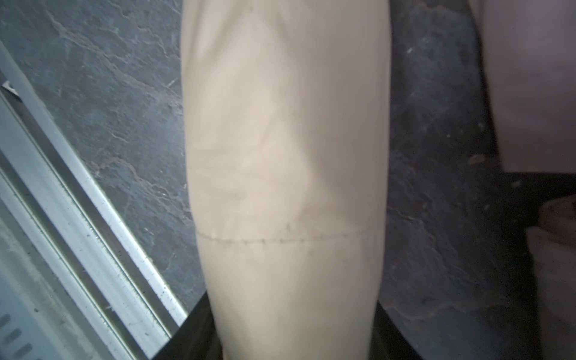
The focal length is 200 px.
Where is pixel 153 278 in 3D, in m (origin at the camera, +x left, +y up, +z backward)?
(0.073, -0.054, -0.113)

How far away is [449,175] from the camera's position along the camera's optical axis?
0.089 m

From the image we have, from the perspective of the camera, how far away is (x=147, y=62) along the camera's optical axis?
0.320 feet

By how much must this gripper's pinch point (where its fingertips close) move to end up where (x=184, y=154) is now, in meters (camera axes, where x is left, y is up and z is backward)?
(0.050, 0.061, -0.005)

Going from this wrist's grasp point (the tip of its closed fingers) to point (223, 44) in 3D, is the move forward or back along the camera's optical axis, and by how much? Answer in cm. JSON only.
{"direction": "back", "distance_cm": 4.2}

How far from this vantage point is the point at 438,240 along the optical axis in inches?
3.63

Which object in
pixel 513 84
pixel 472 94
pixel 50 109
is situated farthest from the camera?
pixel 50 109

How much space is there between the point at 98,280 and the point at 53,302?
1.23 inches

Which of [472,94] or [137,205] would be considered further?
[137,205]

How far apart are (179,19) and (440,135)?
0.127 m

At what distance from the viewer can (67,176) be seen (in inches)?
4.37

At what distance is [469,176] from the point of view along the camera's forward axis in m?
0.088

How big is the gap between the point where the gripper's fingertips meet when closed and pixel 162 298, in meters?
0.073

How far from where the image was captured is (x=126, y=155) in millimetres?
105

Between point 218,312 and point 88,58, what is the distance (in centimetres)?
12.8

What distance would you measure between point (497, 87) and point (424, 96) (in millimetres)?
23

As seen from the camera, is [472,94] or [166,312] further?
[166,312]

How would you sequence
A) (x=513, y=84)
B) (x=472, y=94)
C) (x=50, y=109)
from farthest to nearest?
(x=50, y=109) > (x=472, y=94) > (x=513, y=84)

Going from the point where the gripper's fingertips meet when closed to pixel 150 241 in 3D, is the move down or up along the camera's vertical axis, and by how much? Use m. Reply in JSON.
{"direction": "up", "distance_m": 0.017}

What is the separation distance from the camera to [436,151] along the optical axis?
0.289ft

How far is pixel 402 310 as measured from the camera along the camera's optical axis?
9.8 cm

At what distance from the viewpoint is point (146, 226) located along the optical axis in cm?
10.8

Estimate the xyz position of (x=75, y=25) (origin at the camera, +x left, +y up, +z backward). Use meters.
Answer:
(0.103, 0.069, -0.099)

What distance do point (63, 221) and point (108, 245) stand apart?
0.098ft

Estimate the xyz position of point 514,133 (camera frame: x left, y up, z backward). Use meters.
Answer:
(-0.075, 0.012, -0.065)

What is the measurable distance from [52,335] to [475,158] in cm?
24.5

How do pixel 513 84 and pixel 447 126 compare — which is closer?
pixel 513 84
